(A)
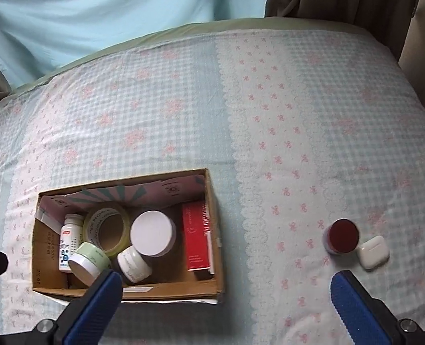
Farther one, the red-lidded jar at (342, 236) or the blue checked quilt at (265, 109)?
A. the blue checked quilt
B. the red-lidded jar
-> A
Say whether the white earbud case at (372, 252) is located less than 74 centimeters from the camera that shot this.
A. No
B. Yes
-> B
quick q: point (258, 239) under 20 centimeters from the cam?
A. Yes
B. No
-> B
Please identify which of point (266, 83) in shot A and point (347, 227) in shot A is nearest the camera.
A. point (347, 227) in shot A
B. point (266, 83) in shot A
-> A
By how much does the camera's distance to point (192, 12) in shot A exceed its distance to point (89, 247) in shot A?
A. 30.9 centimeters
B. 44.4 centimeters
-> B
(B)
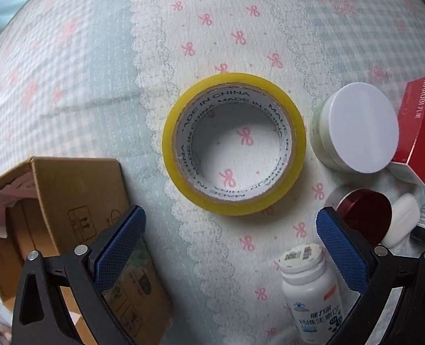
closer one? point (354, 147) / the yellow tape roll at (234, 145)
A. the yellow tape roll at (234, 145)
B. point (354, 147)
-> B
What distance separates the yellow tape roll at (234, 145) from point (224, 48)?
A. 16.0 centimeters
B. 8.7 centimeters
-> B
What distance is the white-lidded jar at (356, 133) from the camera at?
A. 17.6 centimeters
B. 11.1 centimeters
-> B
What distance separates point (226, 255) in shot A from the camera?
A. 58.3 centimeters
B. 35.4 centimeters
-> B
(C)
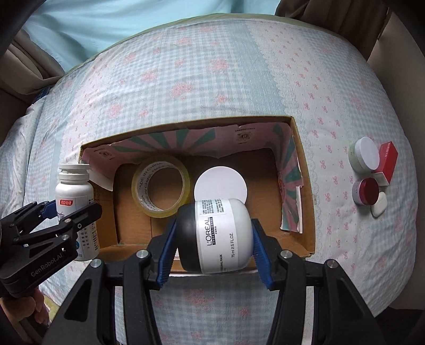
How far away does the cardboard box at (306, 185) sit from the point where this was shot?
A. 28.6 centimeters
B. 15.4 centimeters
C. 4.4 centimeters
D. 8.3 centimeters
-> B
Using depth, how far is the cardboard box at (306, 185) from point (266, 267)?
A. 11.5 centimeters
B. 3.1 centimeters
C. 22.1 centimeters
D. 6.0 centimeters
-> A
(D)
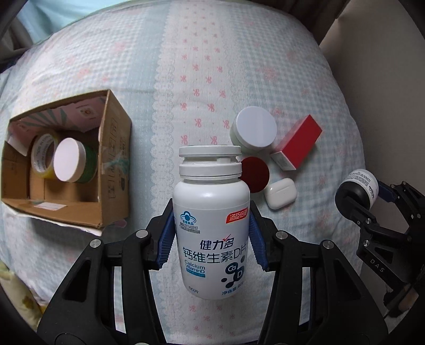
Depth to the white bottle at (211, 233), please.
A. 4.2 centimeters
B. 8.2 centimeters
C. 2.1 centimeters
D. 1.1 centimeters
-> B
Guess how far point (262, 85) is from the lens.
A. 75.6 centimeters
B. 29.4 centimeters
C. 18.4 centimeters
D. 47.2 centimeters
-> B
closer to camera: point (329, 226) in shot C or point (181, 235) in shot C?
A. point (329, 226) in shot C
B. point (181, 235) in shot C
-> B
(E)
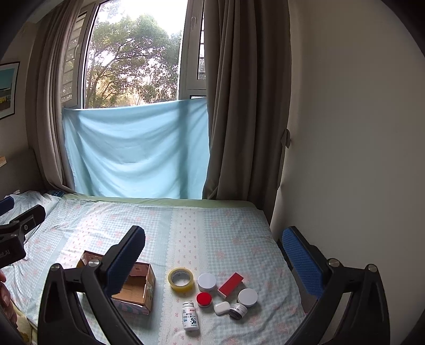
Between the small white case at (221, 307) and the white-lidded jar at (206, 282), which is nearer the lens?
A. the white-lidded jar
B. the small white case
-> B
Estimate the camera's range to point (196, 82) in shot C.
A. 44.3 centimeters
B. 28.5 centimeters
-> B
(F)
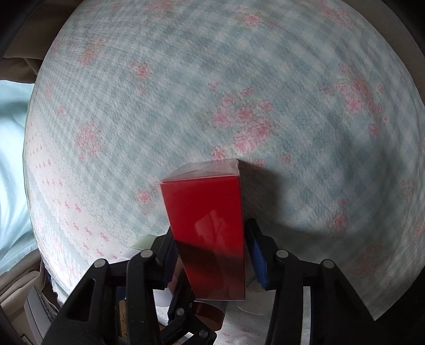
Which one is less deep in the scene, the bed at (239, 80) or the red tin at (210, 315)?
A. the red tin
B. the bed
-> B
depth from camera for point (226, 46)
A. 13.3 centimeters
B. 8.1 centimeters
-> B
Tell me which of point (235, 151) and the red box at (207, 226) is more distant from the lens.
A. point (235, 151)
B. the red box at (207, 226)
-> A
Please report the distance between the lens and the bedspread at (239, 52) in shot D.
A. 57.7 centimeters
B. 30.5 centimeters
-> B
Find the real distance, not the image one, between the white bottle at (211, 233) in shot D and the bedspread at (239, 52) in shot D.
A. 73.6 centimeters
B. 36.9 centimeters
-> B
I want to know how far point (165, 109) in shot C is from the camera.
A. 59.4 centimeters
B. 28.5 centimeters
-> B
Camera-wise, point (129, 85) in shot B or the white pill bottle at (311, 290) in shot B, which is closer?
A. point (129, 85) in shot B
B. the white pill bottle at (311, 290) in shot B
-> B
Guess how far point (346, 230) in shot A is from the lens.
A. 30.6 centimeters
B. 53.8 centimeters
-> A
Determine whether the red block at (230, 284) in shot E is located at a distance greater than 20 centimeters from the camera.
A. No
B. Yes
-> B
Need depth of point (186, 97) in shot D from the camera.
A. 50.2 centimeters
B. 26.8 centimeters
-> B
